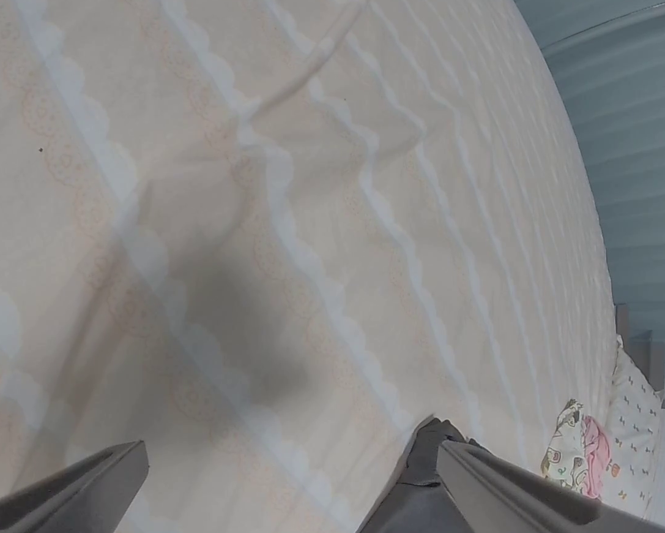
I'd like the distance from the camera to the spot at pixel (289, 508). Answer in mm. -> 154 millimeters
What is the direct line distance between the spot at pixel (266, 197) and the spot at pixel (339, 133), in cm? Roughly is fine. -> 8 centimeters
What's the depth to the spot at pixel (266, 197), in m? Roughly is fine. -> 0.17 meters
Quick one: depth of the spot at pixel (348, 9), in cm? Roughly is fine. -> 24 centimeters
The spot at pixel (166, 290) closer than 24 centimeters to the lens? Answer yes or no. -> yes
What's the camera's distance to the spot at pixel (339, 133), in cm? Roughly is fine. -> 21 centimeters
